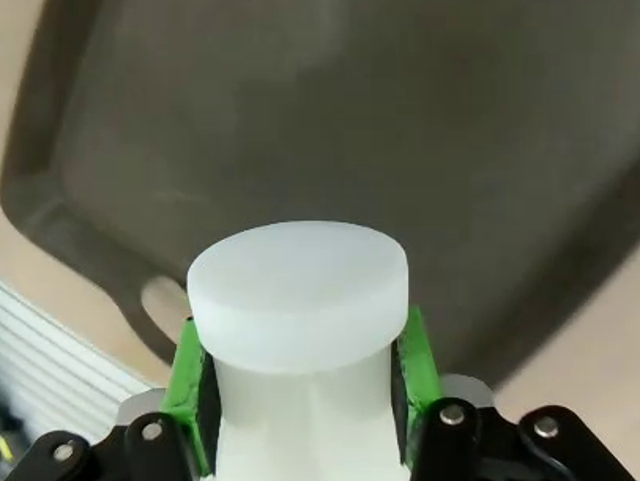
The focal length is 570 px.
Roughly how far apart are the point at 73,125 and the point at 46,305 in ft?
0.47

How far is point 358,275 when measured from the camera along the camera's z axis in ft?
0.43

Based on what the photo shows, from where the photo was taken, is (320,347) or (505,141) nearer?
(320,347)

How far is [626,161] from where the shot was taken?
23.5 cm

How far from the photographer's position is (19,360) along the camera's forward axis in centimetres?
62.4

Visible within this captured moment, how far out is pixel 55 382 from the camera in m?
0.63

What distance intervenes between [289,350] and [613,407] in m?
0.28

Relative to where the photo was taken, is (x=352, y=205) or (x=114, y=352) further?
(x=114, y=352)

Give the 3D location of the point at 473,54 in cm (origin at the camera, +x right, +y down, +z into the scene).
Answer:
(6.6, -7.8, 22.7)

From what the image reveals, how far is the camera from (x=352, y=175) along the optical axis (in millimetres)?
266

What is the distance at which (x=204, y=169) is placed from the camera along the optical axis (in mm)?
280

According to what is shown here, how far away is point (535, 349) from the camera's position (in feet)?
0.88

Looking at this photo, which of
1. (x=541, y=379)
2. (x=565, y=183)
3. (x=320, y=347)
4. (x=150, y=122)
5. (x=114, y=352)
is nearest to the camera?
(x=320, y=347)

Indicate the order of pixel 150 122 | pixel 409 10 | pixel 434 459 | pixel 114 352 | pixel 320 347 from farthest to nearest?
pixel 114 352, pixel 150 122, pixel 409 10, pixel 320 347, pixel 434 459

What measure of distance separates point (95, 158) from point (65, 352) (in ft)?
1.25

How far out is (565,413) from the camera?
10.1cm

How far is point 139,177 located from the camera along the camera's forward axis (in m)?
0.29

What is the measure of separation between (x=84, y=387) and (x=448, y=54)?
57.0 cm

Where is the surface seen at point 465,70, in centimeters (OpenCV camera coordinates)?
(6.3, -7.2, 23.1)

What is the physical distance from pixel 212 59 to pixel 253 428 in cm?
17.9

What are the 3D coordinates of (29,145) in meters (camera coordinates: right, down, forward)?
(-0.154, -0.049, 0.273)

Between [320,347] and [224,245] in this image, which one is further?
[224,245]

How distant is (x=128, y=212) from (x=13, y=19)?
0.12 metres
